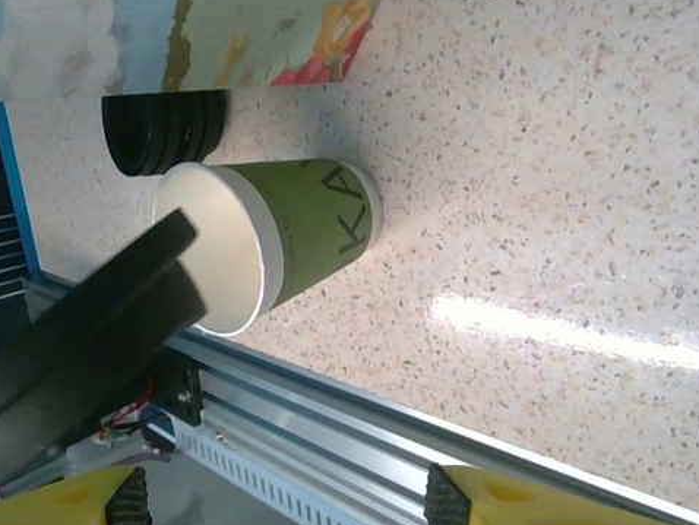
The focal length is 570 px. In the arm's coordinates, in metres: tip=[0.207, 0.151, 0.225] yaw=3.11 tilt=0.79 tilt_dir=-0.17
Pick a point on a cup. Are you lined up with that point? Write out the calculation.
Cup: at (280, 225)
Where the gripper would land if lowered straight down: (654, 228)
Offset right in the picture ~ -0.129 m
Offset up in the picture ~ -0.004 m
Picture right, in the arm's axes = (cos(yaw), sin(yaw)) = (cos(3.11), sin(3.11)) = (-1.000, 0.032)
Picture up, in the arm's axes = (-sin(yaw), cos(yaw)) = (-0.032, -1.000)
Move = offset right * picture right + offset up * picture up = -0.129 * (-1.000, 0.032) + (-0.004) * (-0.032, -1.000) = (0.129, 0.000) m
Target = tip + move = (0.207, 0.151) + (0.129, 0.000) = (0.336, 0.151) m
Distance to move = sqrt(0.129**2 + 0.000**2) = 0.129 m
Lined up (within 0.02 m)? 0.129 >= 0.02, so no
